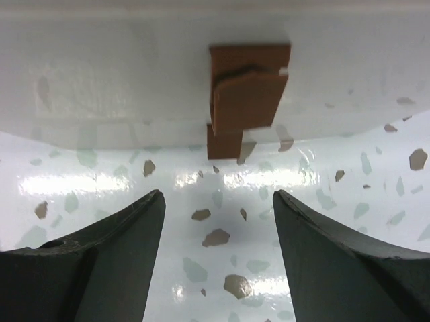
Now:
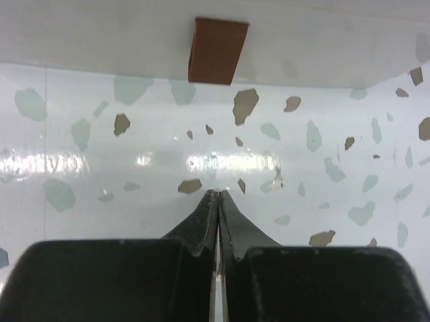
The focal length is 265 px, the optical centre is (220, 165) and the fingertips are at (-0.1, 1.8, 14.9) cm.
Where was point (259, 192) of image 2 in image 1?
[258, 219]
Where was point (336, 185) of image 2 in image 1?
[328, 213]
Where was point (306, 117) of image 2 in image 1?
[298, 155]
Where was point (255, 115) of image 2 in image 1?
[254, 156]
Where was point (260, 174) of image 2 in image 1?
[259, 204]
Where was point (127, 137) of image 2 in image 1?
[154, 177]
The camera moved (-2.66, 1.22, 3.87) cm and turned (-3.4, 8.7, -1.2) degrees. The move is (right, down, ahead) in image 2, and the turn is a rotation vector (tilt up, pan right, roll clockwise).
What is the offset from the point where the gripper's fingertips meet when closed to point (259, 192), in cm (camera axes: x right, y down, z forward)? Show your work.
Same point in image 1: (258, 219)
Lens distortion: small
Without the rotation = (258, 219) rotated by (3.4, -8.7, 1.2) degrees = (216, 203)
Disparity in x = 216 - 259 = -43 px
Pixels from centre = 216 - 220 = -4 px
Depth = (focal length × move right - pixels from centre × move ahead) / disparity = (265 × (-2.66) - (-4) × 3.87) / (-43) = (-704.9 - (-15.48)) / (-43) = -689.42 / (-43) = 16.0 cm
Right of the camera = (x - centre x) × depth / focal length = (259 - 220) × 16.0 / 265 = 2.4 cm
Down from the camera = (y - centre y) × depth / focal length = (192 - 165) × 16.0 / 265 = 1.6 cm
Offset = (right, down, depth) - fingertips = (2.4, 1.6, 16.0) - (-0.1, 1.8, 14.9) = (2.5, -0.2, 1.1) cm
Between the fingers? maybe
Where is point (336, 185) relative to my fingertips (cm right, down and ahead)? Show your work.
Same point in image 1: (328, 213)
Lens distortion: small
Without the rotation = (328, 213) rotated by (3.4, -8.7, 1.2) degrees = (282, 197)
Disparity in x = 282 - 336 = -54 px
Pixels from centre = 282 - 220 = 62 px
Depth = (focal length × move right - pixels from centre × move ahead) / disparity = (265 × (-2.66) - 62 × 3.87) / (-54) = (-704.9 - 239.94) / (-54) = -944.84 / (-54) = 17.5 cm
Right of the camera = (x - centre x) × depth / focal length = (336 - 220) × 17.5 / 265 = 7.7 cm
Down from the camera = (y - centre y) × depth / focal length = (185 - 165) × 17.5 / 265 = 1.3 cm
Offset = (right, down, depth) - fingertips = (7.7, 1.3, 17.5) - (-0.1, 1.8, 14.9) = (7.8, -0.5, 2.6) cm
Between the fingers? no
